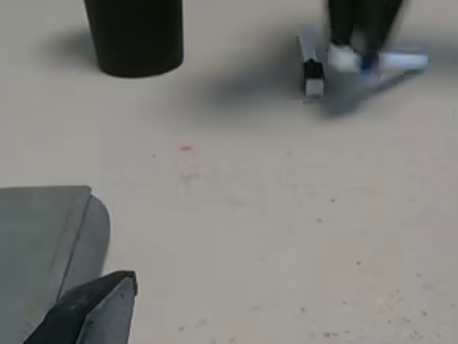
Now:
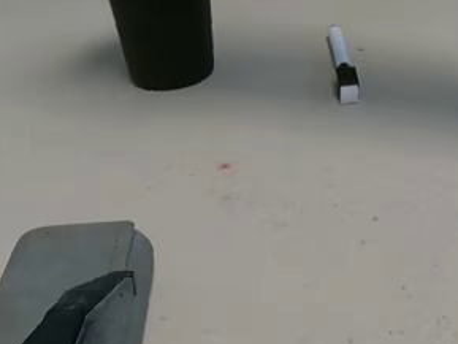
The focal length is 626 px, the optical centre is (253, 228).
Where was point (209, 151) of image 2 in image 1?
[174, 134]
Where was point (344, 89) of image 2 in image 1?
[310, 82]
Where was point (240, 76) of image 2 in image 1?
[208, 68]
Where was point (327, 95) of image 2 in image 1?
[293, 89]
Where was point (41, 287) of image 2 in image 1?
out of view
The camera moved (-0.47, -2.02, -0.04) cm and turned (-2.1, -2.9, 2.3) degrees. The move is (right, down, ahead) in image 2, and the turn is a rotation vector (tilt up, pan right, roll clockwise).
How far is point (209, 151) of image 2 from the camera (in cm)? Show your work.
Match in image 1: (174, 134)
Lens distortion: small
Without the rotation = (174, 134) rotated by (2.1, 2.9, -2.3) degrees = (201, 114)
Shift in y = 114 - 151 = -37 px
Pixels from centre = 114 - 228 = -114 px
Depth = (focal length · move down - pixels from centre · move ahead) / shift = (626 · (-2.02) - (-114) · (-0.04)) / (-37) = (-1264.52 - 4.56) / (-37) = -1269.08 / (-37) = 34.3 cm
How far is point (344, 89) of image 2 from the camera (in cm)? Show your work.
Match in image 1: (310, 82)
Lens distortion: small
Without the rotation = (310, 82) rotated by (2.1, 2.9, -2.3) degrees = (336, 54)
Shift in y = 54 - 89 = -35 px
Pixels from centre = 54 - 228 = -174 px
Depth = (focal length · move down - pixels from centre · move ahead) / shift = (626 · (-2.02) - (-174) · (-0.04)) / (-35) = (-1264.52 - 6.96) / (-35) = -1271.48 / (-35) = 36.3 cm
